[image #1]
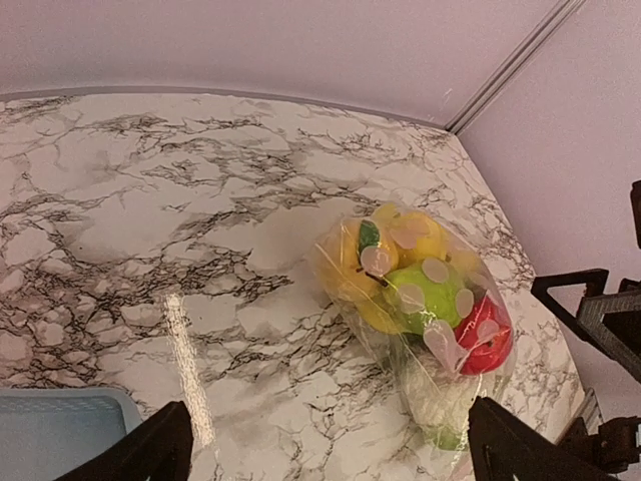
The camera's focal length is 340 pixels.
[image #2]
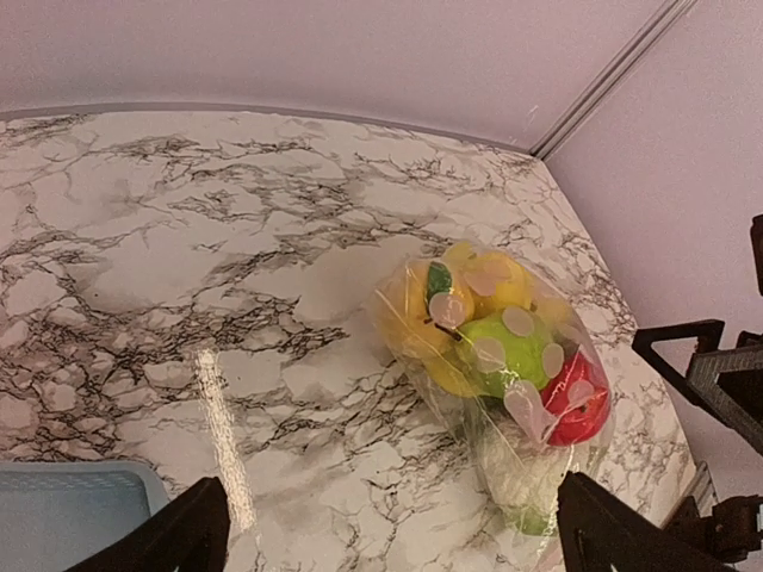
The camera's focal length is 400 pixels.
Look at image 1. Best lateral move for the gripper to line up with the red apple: right.
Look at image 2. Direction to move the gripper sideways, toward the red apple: right.
